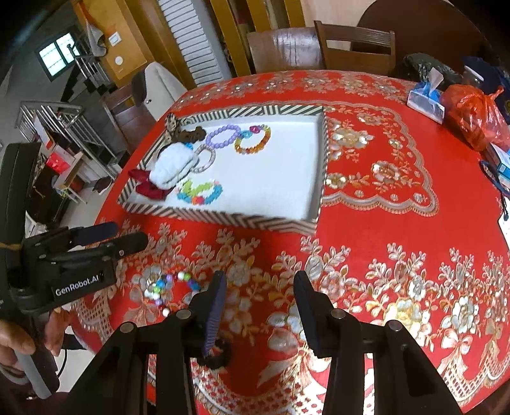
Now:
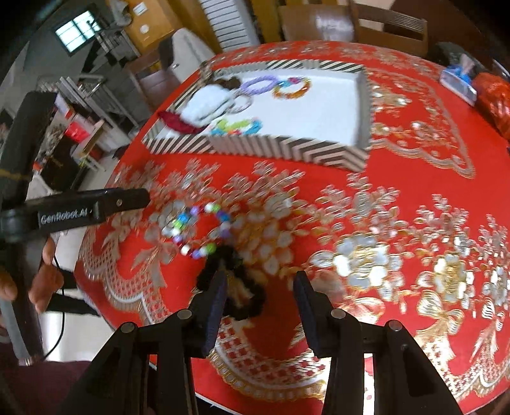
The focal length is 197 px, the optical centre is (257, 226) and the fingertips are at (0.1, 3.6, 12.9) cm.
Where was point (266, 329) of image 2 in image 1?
[237, 374]
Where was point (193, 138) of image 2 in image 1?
[162, 208]
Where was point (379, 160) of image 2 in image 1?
[332, 218]
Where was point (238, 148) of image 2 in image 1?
[201, 219]
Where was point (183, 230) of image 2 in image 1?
[162, 294]
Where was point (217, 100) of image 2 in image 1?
[182, 160]
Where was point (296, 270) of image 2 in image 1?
[256, 329]
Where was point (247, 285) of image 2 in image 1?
[217, 344]
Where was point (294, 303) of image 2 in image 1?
[256, 355]
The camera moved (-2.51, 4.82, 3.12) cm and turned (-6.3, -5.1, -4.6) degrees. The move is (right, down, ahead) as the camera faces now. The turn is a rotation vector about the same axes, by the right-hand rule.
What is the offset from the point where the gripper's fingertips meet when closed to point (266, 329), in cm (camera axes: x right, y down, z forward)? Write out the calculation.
Match in image 1: (237, 374)
Lens distortion: too large to triangulate
Estimated depth ~ 14.8 cm
Right of the camera ~ 0.8 cm
Down from the camera ~ 8.5 cm
From the fingertips = (right, down, depth) - fingertips = (0.8, 8.5, 14.8) - (0.1, 3.6, 12.9) = (0.7, 4.9, 1.9) cm
Is that point where the fingertips would close? no
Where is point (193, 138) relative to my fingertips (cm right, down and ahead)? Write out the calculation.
Match in image 1: (162, 208)
Lens distortion: too large to triangulate
Estimated depth ~ 21.9 cm
Right of the camera ~ -7.9 cm
Down from the camera ~ -10.9 cm
From the fingertips = (right, down, depth) - fingertips = (-7.9, -10.9, 21.9) - (0.1, 3.6, 12.9) = (-8.0, -14.5, 9.0) cm
Is that point where the fingertips would close? no
